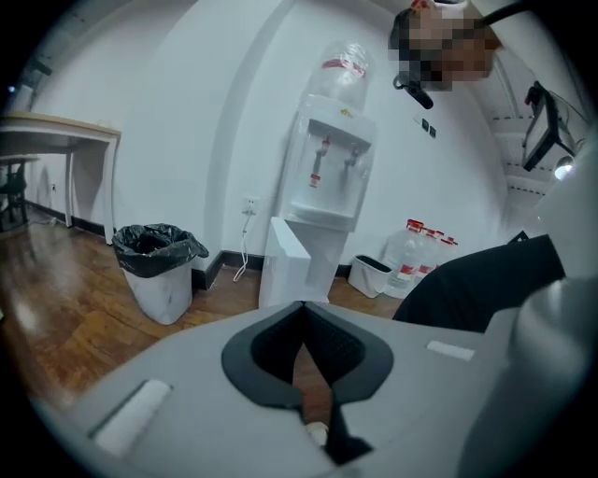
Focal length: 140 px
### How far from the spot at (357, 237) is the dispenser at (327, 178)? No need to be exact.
552 millimeters

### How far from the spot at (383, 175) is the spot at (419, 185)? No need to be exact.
386 millimeters

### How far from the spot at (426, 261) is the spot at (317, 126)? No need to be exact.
1062 millimeters

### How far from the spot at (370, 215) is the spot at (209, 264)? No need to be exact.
973 millimeters

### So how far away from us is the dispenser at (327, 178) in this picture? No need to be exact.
471 millimeters

